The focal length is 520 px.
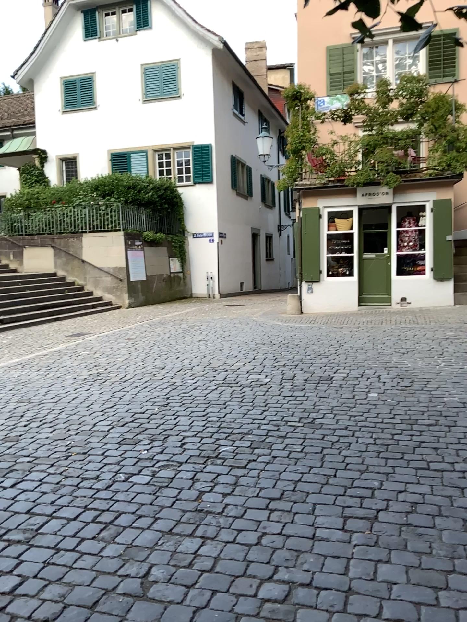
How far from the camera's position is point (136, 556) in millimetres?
2574

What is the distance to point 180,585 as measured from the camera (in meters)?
2.33

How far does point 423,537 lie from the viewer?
261 centimetres

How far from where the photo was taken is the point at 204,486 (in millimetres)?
3309

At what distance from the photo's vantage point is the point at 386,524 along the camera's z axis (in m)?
2.74

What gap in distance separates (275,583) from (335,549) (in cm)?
40

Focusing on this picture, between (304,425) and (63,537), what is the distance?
217 centimetres

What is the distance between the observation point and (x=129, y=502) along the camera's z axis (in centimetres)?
313

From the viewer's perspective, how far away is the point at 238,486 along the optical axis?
129 inches

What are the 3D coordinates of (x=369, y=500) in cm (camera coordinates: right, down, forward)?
(79, 111, 300)

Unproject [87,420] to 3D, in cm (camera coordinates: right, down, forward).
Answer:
(-134, 101, 470)

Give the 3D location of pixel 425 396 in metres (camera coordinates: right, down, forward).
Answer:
(1.82, 0.83, 4.91)

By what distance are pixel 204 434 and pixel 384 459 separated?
4.72 ft

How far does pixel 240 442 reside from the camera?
402 cm

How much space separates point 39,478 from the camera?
356cm
